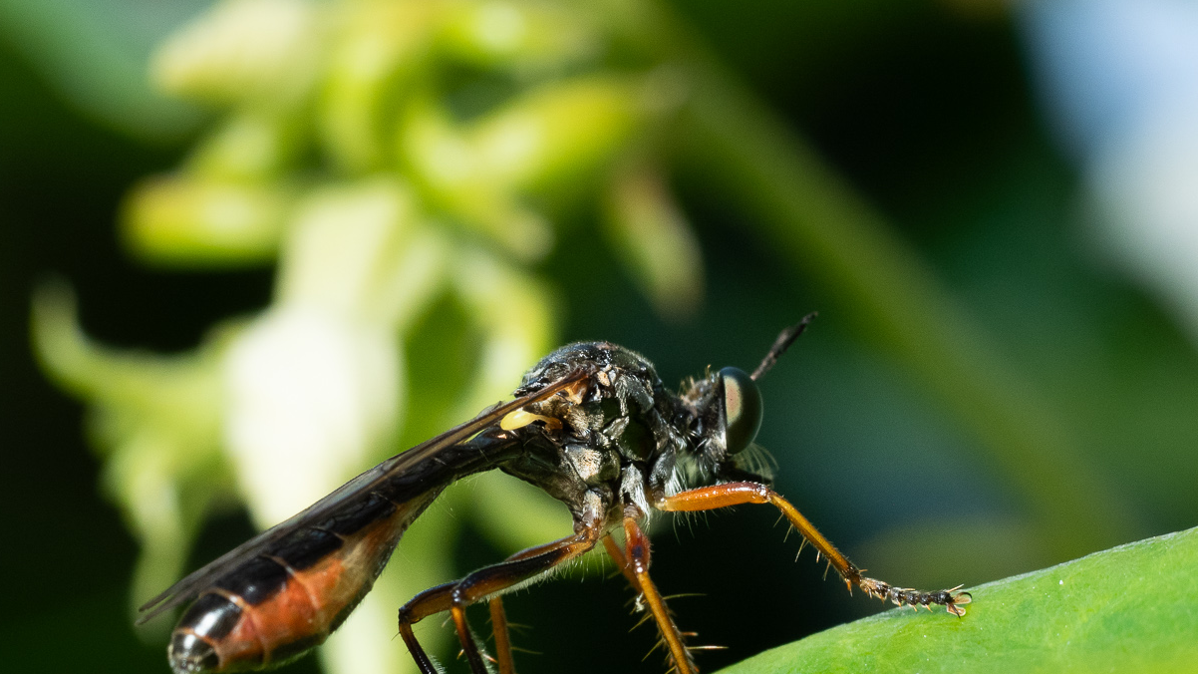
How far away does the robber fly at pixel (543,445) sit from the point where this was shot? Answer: 5.5 centimetres
